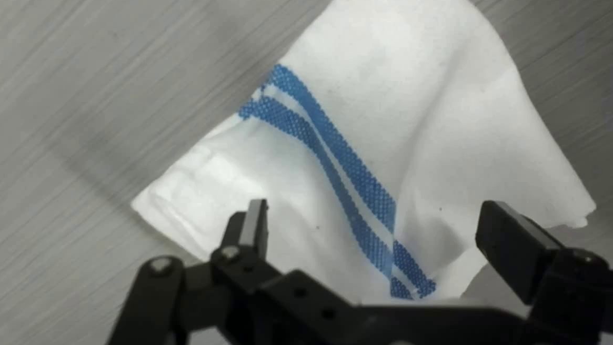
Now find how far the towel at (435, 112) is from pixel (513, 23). 5.0 centimeters
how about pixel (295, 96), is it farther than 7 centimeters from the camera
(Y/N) Y
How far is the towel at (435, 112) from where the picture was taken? 16.5 centimeters
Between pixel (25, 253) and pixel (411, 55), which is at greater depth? Pixel (25, 253)
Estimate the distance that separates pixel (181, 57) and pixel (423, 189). 12.5 centimeters
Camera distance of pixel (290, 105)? 16.8 centimeters
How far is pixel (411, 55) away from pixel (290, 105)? 5.4 centimeters
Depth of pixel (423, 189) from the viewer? 17.8 centimeters
